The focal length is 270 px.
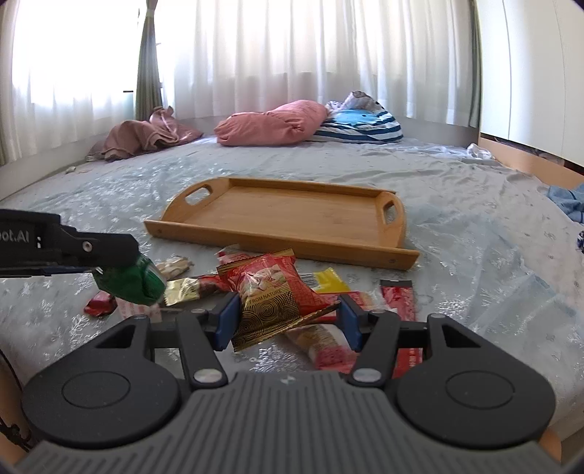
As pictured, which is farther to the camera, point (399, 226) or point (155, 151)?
point (155, 151)

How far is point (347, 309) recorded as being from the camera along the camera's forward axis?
0.362 feet

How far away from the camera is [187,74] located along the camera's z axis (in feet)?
5.276

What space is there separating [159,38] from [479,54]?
223.3cm

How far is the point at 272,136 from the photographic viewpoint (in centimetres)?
114.4

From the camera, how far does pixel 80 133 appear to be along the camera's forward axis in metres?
1.138

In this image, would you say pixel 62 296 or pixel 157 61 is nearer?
pixel 62 296

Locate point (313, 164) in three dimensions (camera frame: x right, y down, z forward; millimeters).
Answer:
(76, -202, 807)

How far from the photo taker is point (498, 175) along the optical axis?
2.504ft

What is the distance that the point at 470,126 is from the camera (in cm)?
144.9

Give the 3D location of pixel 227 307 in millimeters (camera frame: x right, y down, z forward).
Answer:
(-25, 31, 108)

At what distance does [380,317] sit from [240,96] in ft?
6.049

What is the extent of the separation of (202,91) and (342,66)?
0.962 meters

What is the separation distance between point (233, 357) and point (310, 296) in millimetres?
95

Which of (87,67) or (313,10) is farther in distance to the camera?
(313,10)

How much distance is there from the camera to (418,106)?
148.9 centimetres

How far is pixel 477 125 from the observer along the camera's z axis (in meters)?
1.380
